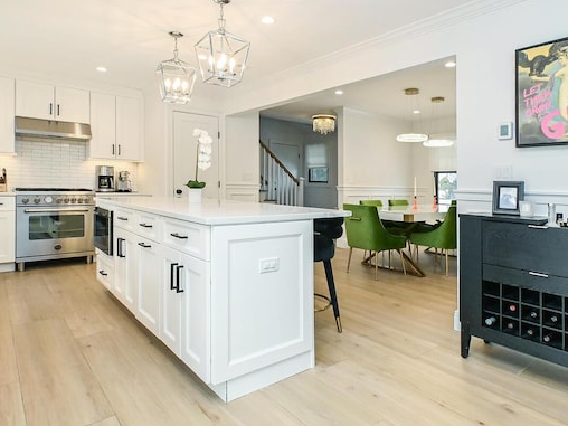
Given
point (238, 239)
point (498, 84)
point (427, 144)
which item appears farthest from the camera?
point (427, 144)

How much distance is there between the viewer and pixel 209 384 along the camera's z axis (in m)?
1.78

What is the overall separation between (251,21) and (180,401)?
9.46 ft

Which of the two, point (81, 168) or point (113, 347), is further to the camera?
point (81, 168)

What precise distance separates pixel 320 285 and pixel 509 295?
2006 millimetres

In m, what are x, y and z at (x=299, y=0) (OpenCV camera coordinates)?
(0.11, -1.59, 2.84)

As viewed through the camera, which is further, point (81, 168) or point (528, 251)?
point (81, 168)

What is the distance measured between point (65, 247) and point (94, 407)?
11.7ft

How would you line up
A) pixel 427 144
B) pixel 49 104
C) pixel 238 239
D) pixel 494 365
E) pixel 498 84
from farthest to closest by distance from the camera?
pixel 427 144, pixel 49 104, pixel 498 84, pixel 494 365, pixel 238 239

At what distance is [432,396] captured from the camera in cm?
190

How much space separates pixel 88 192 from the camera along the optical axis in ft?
16.5

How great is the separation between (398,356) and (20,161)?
5162 millimetres

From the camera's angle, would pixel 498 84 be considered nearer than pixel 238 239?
No

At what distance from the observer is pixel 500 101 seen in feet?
8.79

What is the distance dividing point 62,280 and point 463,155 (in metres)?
4.14

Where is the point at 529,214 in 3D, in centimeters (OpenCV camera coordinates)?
(145, 1, 227)

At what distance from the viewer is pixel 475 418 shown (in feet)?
5.63

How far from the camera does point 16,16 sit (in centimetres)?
313

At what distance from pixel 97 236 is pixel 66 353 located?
4.38ft

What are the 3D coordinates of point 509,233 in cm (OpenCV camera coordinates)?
(126, 11, 214)

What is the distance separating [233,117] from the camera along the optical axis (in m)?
5.93

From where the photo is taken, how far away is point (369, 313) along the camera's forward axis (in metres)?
3.13

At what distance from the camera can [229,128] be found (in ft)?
19.4
